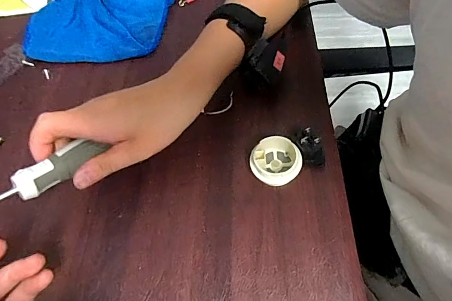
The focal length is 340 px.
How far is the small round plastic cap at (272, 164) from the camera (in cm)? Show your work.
Opposite edges: (249, 161), (303, 161)
True size ≈ 5.1 cm
Size in the image = 303 - 249 = 54 px
Distance = focal length * true size / size in the image = 340 * 5.1 / 54 = 32.1 cm
